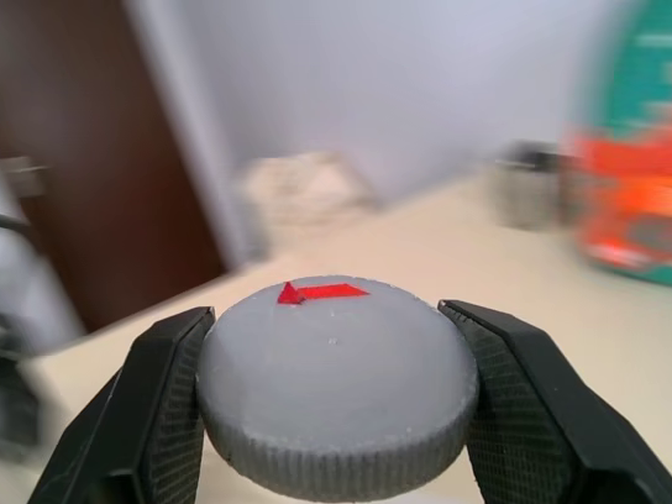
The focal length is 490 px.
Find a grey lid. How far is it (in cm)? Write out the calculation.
Pixel: (335, 400)
Edges: (198, 389), (476, 389)
Apparent size = 476 - 198 = 278 px
Actual size ≈ 4.4 cm
Depth = focal length * actual size / apparent size = 490 * 4.4 / 278 = 7.8 cm
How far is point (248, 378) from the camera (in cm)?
8.0
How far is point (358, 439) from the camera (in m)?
0.068
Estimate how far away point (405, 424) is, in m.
0.070
